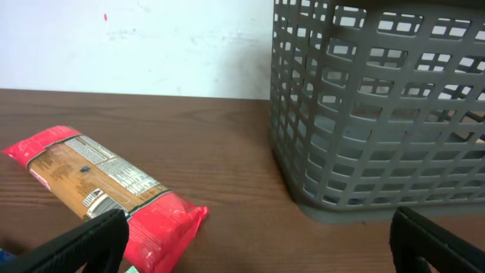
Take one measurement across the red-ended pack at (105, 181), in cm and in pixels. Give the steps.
Actual span ≈ 9.2 cm
Edge pixels: (83, 220), (120, 157)
Span in pixels = √((120 − 83)² + (220 − 157)²) = 73 px
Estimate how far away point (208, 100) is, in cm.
60.8
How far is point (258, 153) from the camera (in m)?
0.433
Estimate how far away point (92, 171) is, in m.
0.306
